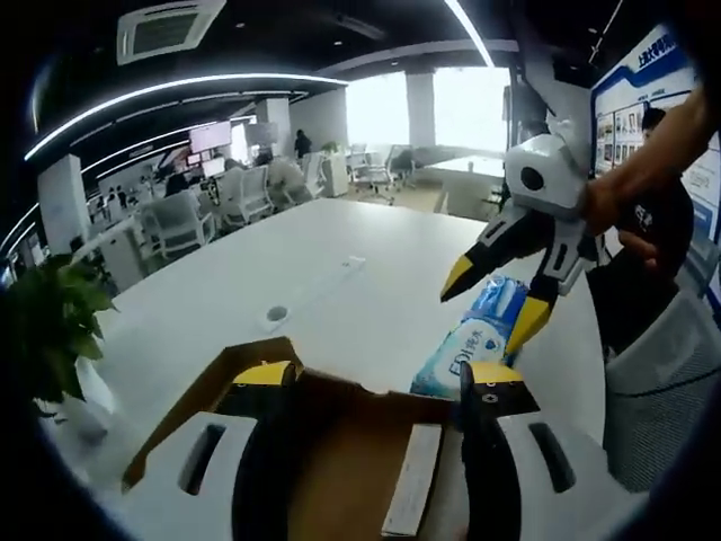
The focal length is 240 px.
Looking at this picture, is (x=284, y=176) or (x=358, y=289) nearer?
(x=358, y=289)

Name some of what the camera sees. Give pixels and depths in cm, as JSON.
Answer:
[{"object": "pack", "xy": [472, 344], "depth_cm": 25.9}, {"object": "box", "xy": [338, 451], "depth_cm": 20.3}]

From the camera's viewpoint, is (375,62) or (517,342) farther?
(375,62)

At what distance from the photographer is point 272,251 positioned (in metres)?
0.669

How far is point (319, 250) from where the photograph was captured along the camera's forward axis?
65.2 centimetres

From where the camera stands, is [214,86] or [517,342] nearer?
[517,342]

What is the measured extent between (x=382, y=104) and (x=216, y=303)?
5.163m

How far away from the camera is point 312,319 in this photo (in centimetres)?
41.2

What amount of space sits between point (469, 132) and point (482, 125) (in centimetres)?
30.4

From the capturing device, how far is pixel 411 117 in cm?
411.4

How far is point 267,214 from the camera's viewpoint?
2558 mm

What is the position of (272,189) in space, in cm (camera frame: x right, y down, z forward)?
(-115.8, -84.0, 255.1)

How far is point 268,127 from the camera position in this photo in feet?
10.142

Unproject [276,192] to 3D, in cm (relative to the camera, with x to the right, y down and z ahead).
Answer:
(-109.1, -80.3, 253.8)

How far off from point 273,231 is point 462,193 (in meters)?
1.966

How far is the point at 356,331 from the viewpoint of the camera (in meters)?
0.382

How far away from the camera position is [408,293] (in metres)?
0.466

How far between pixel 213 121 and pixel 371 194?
15.823 ft
